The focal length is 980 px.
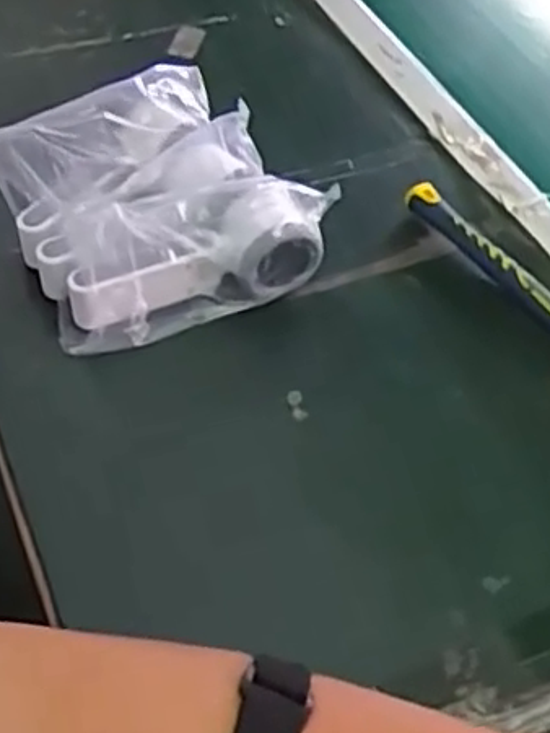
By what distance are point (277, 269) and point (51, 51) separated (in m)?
0.339

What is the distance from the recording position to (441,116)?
0.822 m

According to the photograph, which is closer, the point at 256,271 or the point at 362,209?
the point at 256,271

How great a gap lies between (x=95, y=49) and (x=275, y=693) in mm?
657

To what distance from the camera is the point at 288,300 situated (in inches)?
26.55

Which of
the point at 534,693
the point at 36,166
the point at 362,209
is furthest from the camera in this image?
the point at 362,209

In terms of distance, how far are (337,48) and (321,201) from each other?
0.293 m

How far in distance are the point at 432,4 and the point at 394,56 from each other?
213 millimetres

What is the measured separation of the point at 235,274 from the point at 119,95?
156 mm

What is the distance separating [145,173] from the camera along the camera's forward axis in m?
0.670

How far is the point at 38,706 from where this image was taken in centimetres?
33.0

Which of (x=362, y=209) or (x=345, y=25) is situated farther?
(x=345, y=25)

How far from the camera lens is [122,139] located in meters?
0.667

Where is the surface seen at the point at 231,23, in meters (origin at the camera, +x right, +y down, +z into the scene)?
(-0.040, -0.320, 0.892)

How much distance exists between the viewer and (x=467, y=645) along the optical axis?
53.0 cm

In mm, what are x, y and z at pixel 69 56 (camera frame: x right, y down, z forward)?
(-183, -276, 847)

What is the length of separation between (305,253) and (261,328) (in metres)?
0.059

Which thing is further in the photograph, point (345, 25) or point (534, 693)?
point (345, 25)

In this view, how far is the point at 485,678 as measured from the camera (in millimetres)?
519

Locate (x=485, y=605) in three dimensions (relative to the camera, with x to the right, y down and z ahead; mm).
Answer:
(113, 127, 547)

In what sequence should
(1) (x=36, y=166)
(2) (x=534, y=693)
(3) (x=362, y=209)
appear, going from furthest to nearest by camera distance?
(3) (x=362, y=209) → (1) (x=36, y=166) → (2) (x=534, y=693)

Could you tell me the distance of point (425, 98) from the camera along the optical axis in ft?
2.760

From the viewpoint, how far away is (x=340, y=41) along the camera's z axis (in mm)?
890
